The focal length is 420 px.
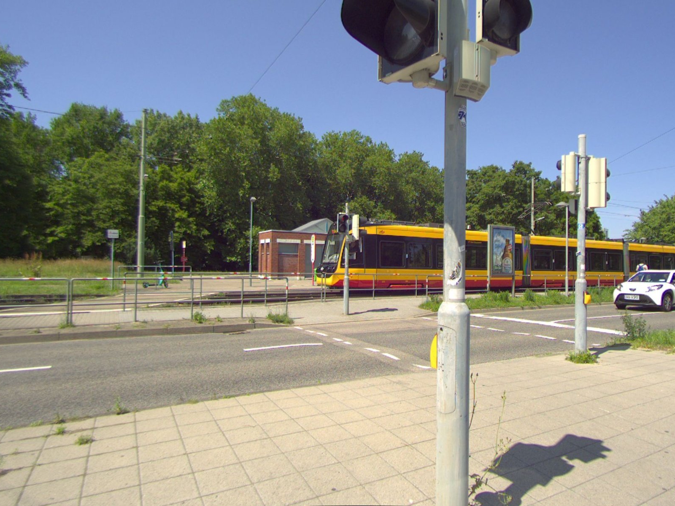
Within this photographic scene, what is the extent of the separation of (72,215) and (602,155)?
48651 mm

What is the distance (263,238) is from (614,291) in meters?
21.7

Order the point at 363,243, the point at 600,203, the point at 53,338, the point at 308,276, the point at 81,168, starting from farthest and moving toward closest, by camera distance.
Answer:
the point at 81,168
the point at 308,276
the point at 363,243
the point at 53,338
the point at 600,203

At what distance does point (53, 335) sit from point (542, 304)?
15416 millimetres

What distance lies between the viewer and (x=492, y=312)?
44.1 ft

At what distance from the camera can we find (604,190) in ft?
19.9

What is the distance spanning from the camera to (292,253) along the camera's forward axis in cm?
2974

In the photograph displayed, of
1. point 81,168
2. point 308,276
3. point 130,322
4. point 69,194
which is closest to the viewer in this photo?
point 130,322

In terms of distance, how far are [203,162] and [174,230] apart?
10.5 meters

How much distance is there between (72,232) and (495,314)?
157ft

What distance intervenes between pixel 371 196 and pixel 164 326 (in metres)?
69.5

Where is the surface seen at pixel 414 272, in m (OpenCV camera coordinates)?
(3.93, 0.94, 20.91)

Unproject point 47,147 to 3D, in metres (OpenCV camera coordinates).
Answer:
(-39.50, -13.84, 59.35)

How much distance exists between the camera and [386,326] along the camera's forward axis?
1027 centimetres

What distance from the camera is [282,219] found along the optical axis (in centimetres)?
5826

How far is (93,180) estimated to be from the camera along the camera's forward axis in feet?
180

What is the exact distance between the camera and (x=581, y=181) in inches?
243

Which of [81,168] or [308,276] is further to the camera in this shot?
[81,168]

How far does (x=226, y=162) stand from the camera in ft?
163

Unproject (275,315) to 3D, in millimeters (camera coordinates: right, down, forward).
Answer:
(-1653, 1596, 11209)

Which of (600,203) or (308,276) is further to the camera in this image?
(308,276)

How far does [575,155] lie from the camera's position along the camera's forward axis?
20.6ft

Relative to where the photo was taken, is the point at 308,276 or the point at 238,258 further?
the point at 238,258
